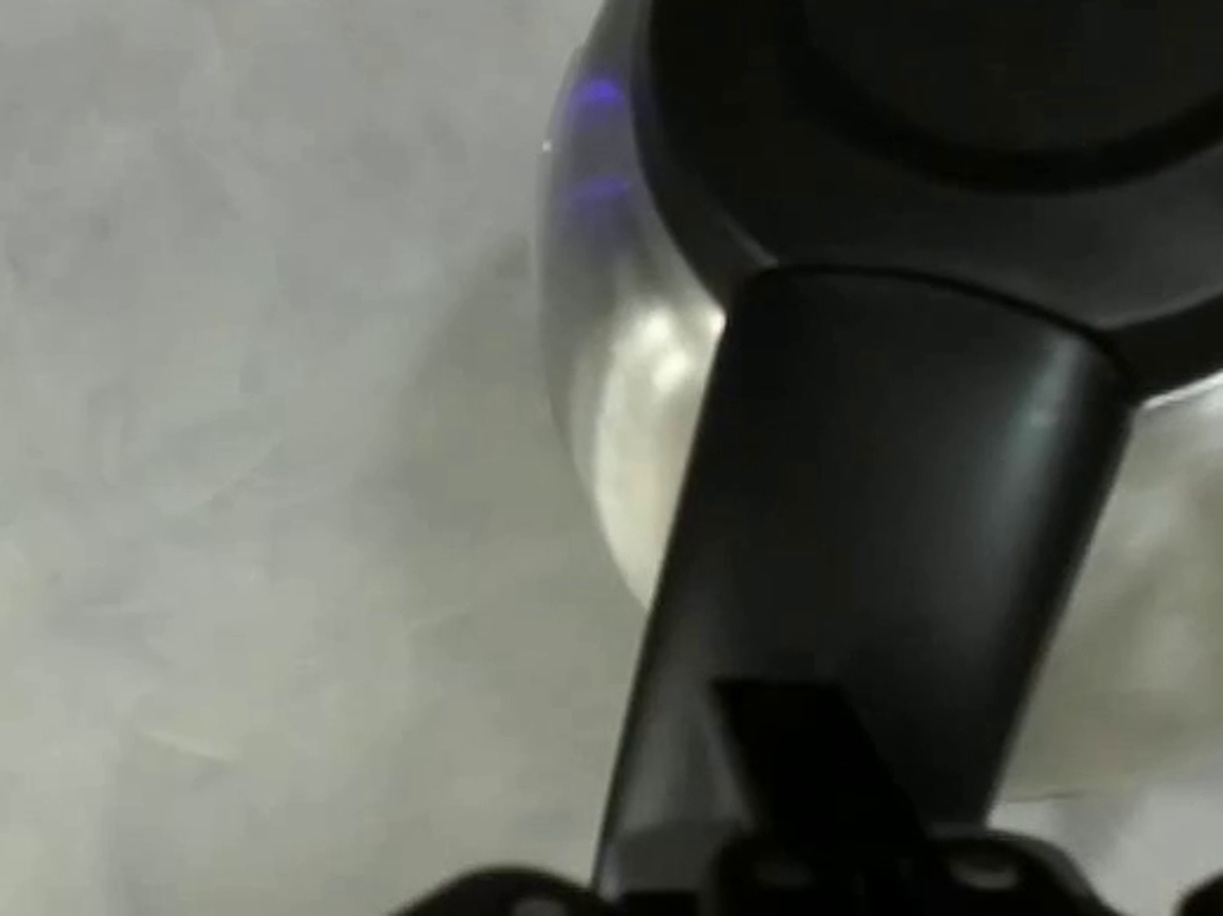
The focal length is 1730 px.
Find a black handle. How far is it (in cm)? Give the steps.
Pixel: (893, 480)
Edges: (665, 557), (1042, 656)
Size in the image = √((1042 - 665)² + (656 - 557)²) = 390 px
Physical size ≈ 4.0 cm
Distance from the camera = focal length × physical size / size in the image = 1730 × 4.0 / 390 = 17.7 cm
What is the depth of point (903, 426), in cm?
17.5
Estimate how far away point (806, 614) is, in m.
0.18
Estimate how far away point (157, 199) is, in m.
0.46
